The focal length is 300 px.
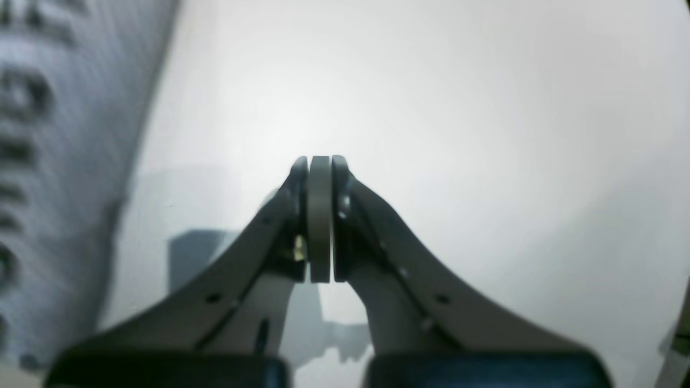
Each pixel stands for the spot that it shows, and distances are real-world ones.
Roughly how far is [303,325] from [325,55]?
6.12 inches

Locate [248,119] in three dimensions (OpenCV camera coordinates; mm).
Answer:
(-51, -40, 157)

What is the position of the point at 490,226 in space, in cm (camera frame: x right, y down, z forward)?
(10.2, 2.2, 20.7)

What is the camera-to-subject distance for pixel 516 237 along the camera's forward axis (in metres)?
0.21

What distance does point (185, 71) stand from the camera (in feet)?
0.48

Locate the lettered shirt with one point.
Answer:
(38, 161)

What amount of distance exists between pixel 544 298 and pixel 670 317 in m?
0.18

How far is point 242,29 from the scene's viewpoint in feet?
0.51

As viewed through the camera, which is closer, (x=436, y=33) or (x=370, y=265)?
(x=370, y=265)

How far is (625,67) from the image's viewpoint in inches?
9.45

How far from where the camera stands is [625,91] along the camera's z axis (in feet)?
0.79

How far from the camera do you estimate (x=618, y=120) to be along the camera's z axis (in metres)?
0.24

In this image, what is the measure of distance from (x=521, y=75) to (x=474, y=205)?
99 millimetres

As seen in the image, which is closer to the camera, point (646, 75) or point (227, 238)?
point (227, 238)

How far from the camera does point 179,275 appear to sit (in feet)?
0.49

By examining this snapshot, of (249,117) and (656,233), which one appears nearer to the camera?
(249,117)

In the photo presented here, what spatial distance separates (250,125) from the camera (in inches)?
6.19

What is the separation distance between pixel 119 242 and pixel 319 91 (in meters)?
0.13
